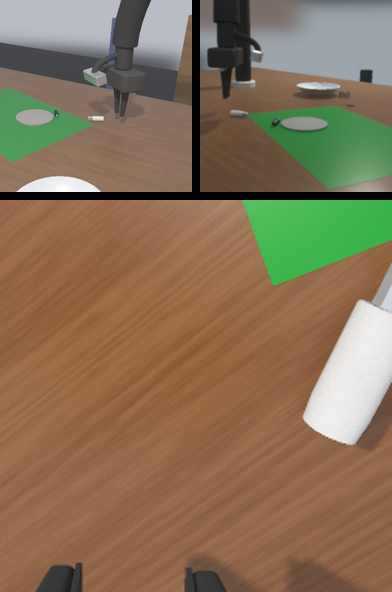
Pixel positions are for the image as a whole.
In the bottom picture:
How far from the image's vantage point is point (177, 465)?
0.454 feet

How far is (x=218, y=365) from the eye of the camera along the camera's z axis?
130mm

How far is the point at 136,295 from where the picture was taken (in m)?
0.122

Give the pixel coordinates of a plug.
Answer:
(371, 351)

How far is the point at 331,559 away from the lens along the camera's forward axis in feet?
0.496

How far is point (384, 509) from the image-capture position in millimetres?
147

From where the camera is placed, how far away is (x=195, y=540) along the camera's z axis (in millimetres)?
147

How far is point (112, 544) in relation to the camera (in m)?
0.145
